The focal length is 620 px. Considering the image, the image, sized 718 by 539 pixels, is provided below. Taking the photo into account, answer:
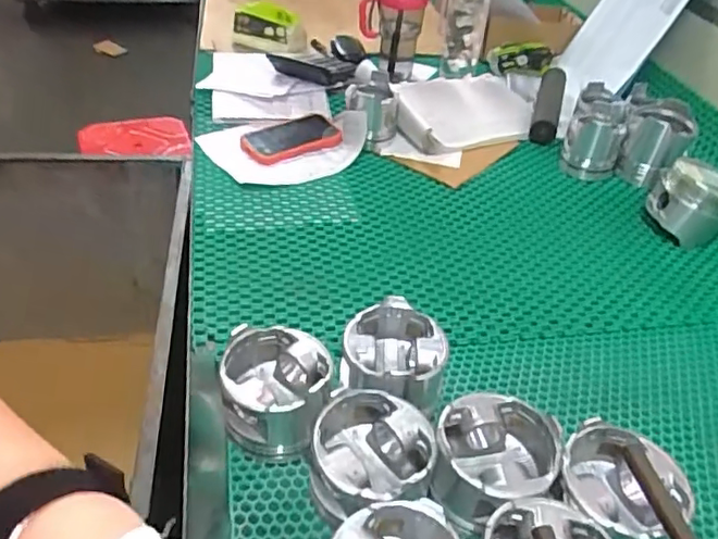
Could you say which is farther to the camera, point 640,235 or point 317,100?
point 317,100

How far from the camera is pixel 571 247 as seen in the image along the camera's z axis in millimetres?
865

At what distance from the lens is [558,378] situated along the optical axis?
69.2 cm

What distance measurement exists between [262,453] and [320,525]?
3.37 inches

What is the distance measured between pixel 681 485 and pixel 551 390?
19.0 centimetres

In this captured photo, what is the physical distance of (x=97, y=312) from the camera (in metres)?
1.478

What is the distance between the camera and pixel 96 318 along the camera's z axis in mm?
1485

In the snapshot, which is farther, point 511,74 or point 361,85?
point 511,74

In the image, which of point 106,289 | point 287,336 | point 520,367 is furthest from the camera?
point 106,289

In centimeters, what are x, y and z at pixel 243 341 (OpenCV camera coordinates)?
(-11.2, 7.0, 59.5)

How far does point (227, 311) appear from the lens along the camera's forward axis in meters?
0.738

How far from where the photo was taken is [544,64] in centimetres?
128.6

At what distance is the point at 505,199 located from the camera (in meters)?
0.936

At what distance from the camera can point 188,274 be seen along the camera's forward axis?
0.758 metres

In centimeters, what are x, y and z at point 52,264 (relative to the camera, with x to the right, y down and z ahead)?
(-70.2, -1.1, 141.7)

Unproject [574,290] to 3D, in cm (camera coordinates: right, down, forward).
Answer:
(27.8, 2.7, 79.6)

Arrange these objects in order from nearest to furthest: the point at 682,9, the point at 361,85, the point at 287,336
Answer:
the point at 287,336 < the point at 361,85 < the point at 682,9

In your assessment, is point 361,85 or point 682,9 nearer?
point 361,85

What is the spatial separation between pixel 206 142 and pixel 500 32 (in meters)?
0.784

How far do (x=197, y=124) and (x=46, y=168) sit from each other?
384 millimetres

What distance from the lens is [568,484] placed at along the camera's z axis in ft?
1.639

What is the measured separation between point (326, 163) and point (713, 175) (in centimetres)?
56.9

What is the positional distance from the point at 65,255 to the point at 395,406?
1121 mm
